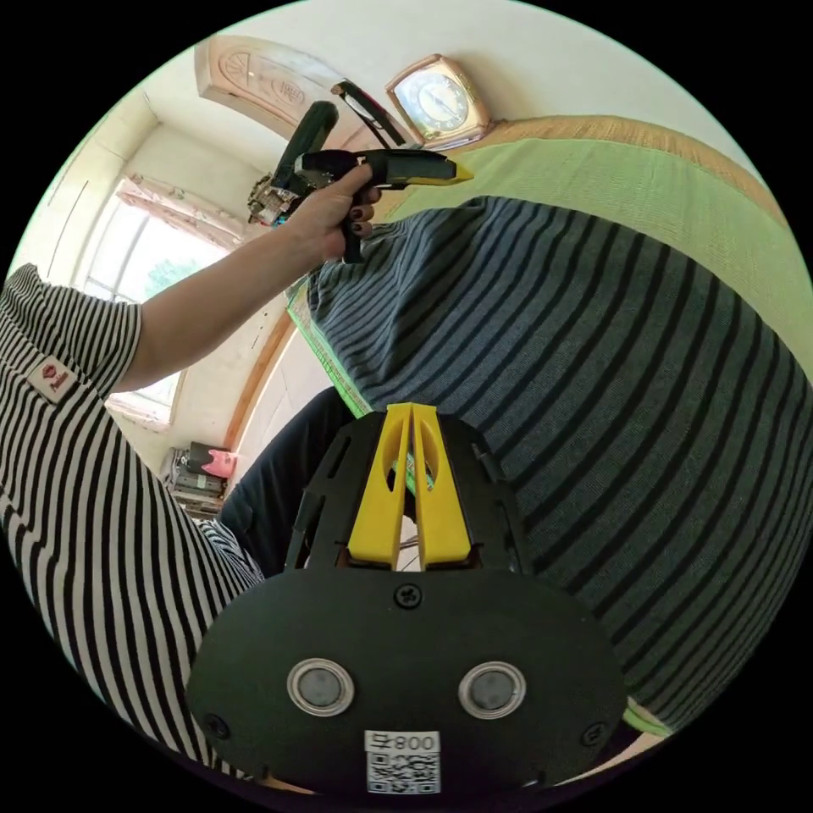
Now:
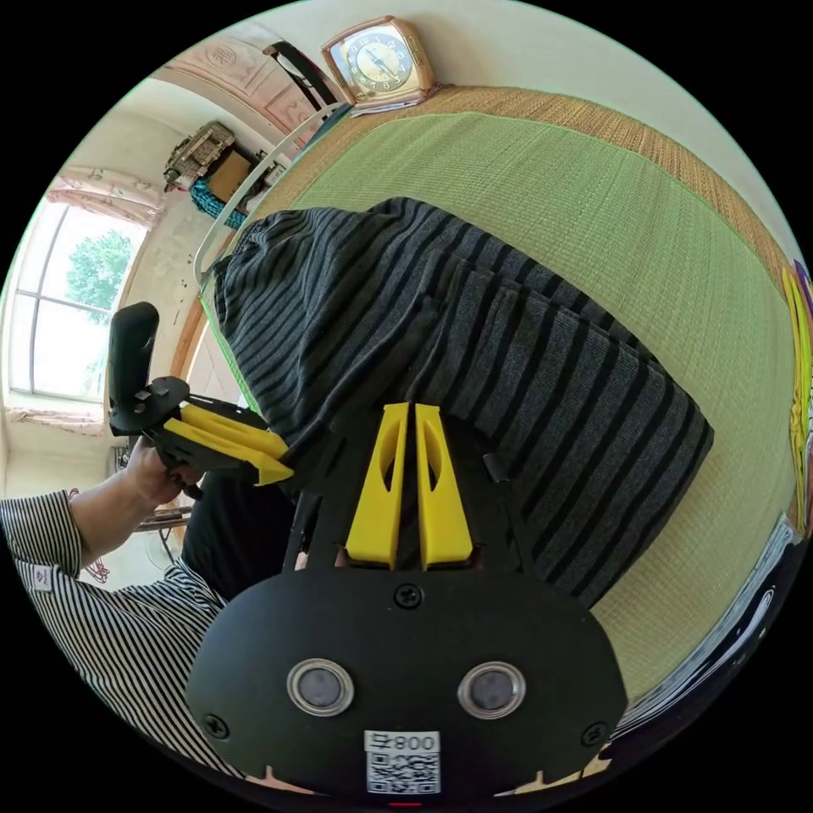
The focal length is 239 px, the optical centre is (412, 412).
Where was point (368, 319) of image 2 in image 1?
[463, 285]
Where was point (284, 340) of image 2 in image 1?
[376, 315]
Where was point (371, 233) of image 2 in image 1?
[462, 221]
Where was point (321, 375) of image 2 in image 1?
[413, 334]
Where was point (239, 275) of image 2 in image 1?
[334, 271]
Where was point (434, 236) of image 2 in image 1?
[515, 218]
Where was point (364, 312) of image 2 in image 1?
[458, 280]
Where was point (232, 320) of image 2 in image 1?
[325, 307]
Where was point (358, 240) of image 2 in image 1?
[451, 226]
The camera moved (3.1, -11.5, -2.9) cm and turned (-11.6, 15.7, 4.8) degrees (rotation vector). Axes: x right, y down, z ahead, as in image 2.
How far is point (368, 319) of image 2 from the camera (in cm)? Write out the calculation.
In image 1: (463, 285)
Lens distortion: too large to triangulate
Depth by eye ≈ 29.1 cm
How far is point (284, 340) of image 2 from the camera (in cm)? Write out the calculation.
In image 1: (376, 315)
Lens distortion: too large to triangulate
Depth by eye ≈ 35.2 cm
